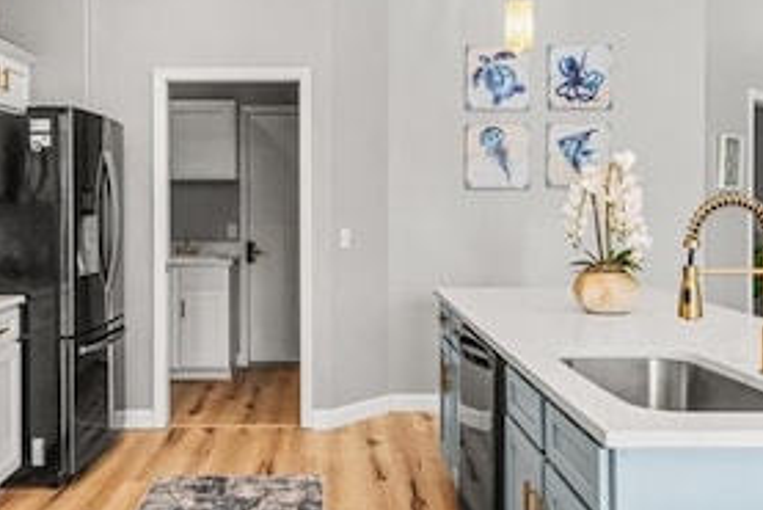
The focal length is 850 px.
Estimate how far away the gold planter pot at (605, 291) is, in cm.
310.7
